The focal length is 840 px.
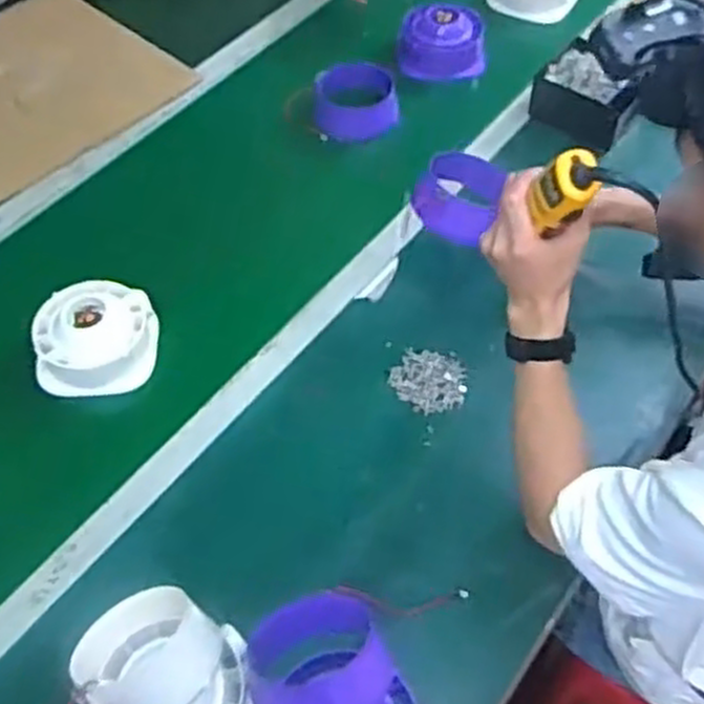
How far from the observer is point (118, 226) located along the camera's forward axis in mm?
1141

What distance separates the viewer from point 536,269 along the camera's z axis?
719 millimetres

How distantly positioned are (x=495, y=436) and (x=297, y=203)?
0.51 m

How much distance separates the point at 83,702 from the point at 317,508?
289 millimetres

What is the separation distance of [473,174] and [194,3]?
743 mm

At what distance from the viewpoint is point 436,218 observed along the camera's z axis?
39.88 inches

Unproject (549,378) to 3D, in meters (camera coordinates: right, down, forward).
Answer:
(0.180, 0.024, 0.768)

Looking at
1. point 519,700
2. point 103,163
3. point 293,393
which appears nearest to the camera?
point 293,393

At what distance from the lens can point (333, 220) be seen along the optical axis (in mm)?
1247

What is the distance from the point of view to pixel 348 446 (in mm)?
906

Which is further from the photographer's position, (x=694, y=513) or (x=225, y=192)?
(x=225, y=192)

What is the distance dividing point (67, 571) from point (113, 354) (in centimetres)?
24.4

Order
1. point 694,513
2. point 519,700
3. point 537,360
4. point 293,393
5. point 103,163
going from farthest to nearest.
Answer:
point 519,700 > point 103,163 > point 293,393 > point 537,360 > point 694,513

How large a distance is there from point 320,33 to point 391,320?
0.60 metres

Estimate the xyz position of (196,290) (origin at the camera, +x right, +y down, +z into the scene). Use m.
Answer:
(-0.211, -0.084, 1.139)

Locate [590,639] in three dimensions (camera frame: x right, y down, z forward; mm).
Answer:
(304, 367, 1077)

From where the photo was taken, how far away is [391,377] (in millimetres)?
966

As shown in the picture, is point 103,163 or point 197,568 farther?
point 103,163

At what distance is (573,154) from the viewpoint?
61.9 centimetres

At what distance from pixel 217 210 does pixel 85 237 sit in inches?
7.62

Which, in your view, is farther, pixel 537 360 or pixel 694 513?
pixel 537 360

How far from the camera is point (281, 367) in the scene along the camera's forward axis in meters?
0.98

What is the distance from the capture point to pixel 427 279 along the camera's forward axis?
1.06 metres
